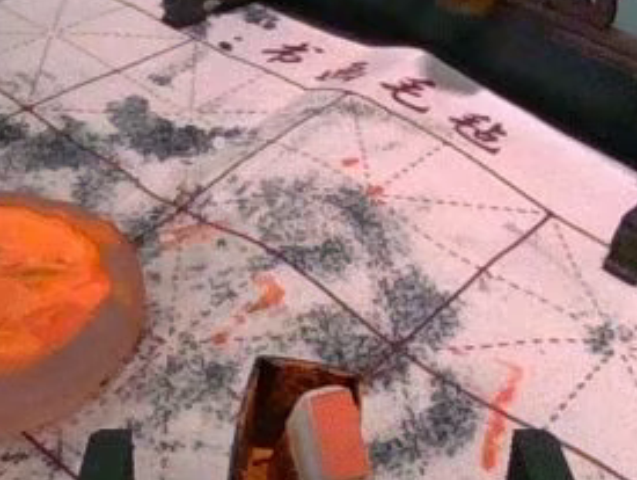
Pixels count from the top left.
What depth would a depth sensor at the camera report for the spot at (56, 82) (centimeters)?
40.1
Compared with the spot at (469, 427), is the spot at (75, 195) farther from the camera? (Y/N)
Y
Find the depth of the spot at (540, 390). In centimeters, please.
27.6
